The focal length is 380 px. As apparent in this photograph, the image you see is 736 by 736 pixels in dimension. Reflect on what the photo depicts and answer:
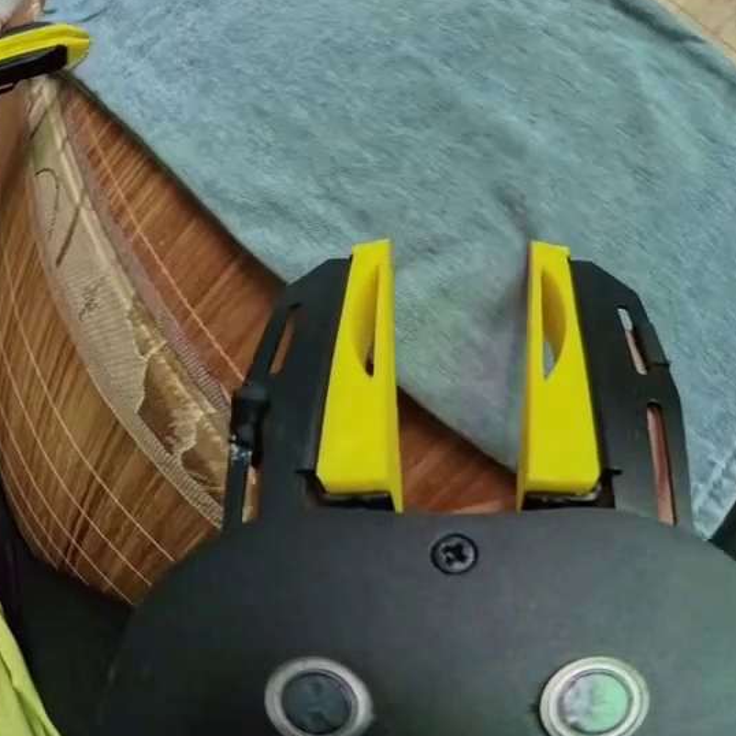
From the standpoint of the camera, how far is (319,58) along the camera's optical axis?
19.5 cm

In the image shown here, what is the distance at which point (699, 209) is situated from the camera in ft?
0.468

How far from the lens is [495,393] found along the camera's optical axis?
18.5cm

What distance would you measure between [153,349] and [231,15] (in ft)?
0.845

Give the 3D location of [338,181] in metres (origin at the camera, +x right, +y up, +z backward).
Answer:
(-0.020, 0.103, -0.199)

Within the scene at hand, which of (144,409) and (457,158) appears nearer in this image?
(457,158)

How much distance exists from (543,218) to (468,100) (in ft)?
0.275

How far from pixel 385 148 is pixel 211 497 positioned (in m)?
0.243

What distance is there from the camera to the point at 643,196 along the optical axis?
0.500 feet

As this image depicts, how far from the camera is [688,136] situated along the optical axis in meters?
0.137

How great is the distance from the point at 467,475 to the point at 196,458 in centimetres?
17.0

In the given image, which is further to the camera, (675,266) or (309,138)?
(309,138)

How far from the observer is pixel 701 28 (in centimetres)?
12.0

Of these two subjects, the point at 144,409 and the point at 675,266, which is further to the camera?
the point at 144,409

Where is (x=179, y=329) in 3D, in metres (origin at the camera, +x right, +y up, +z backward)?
(-0.123, 0.019, -0.240)

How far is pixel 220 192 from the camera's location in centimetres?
21.8

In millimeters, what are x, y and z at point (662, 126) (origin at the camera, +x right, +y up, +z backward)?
(167, 132, -141)

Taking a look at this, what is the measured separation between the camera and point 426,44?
17.6cm

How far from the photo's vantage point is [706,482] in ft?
0.521

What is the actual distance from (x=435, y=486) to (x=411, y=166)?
175 millimetres

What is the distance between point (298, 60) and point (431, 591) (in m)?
0.280
